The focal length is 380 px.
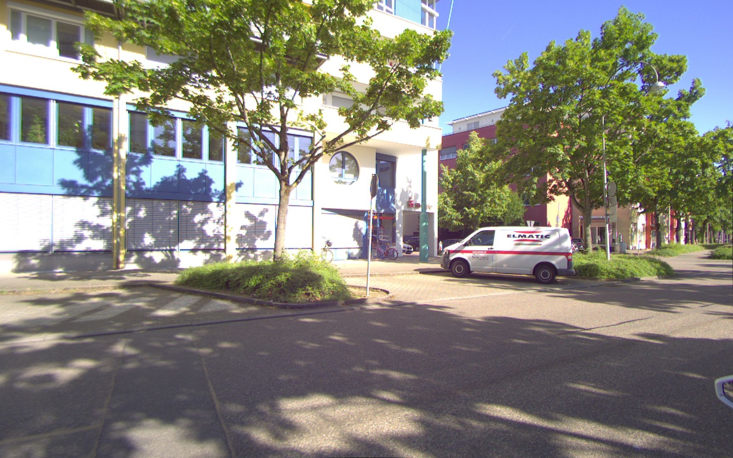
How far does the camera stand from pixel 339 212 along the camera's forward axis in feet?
70.1

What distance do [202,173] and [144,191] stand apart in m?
2.24

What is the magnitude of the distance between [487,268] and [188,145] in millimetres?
17047

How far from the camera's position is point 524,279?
1363 cm

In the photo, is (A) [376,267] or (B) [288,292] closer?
(B) [288,292]

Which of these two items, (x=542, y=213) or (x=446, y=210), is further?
(x=542, y=213)

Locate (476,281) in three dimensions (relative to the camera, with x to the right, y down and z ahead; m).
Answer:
(3.62, 1.61, 12.70)

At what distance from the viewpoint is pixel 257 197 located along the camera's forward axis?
55.4 ft

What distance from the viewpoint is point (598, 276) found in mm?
14462

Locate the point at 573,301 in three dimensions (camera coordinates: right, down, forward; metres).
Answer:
(5.04, 1.65, 9.27)

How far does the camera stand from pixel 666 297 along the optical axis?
384 inches

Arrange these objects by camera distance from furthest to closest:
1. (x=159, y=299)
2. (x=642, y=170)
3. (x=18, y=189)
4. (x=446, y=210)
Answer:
(x=446, y=210), (x=642, y=170), (x=18, y=189), (x=159, y=299)

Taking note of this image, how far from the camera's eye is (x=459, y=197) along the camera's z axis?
102 ft

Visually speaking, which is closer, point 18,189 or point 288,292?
point 288,292

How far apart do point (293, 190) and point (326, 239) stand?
112 inches

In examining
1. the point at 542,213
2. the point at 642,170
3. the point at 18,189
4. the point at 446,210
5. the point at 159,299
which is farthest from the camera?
the point at 542,213

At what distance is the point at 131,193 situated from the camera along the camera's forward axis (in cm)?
1446

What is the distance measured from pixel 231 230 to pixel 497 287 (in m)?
11.1

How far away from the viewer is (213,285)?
978cm

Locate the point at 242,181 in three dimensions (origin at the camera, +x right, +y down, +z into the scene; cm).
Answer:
(-561, -215, 1666)

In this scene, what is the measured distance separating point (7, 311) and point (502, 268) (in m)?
13.6

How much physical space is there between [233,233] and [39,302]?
8.55 m

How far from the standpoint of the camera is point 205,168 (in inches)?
626
